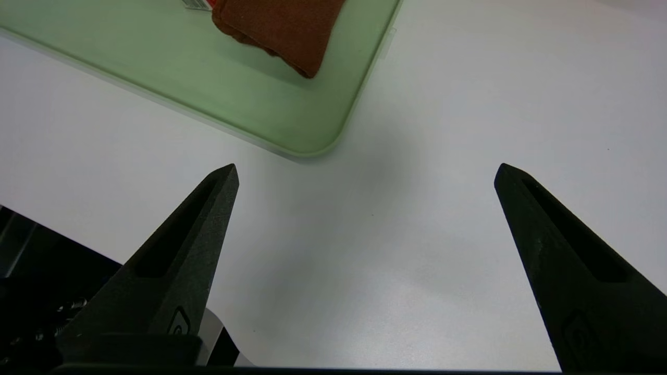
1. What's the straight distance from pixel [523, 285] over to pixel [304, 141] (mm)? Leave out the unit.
212
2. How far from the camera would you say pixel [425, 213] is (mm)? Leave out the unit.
276
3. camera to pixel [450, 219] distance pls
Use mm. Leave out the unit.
274
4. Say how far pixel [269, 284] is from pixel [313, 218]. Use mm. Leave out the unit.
65
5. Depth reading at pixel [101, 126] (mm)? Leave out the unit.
301
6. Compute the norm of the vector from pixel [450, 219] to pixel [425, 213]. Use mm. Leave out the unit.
20
